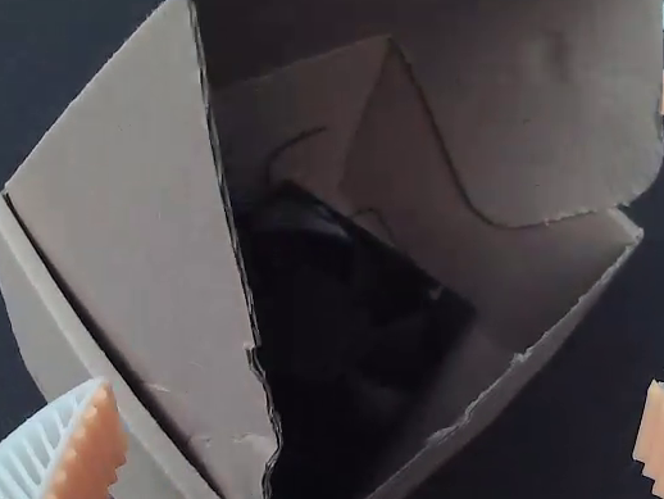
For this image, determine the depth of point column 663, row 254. around 37.1 centimeters
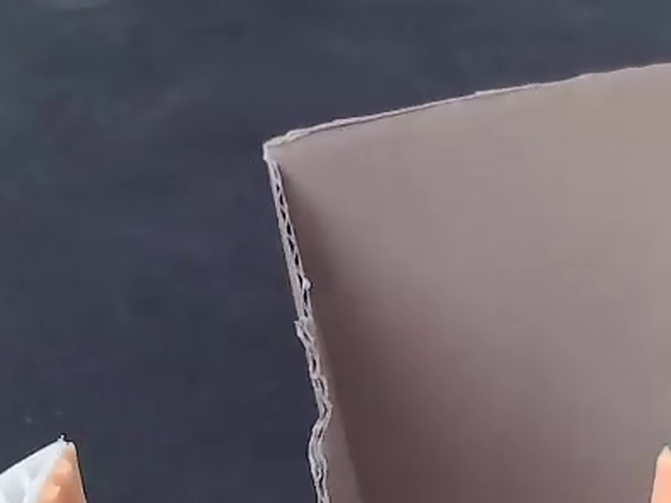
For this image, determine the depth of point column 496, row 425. around 23.7 centimeters
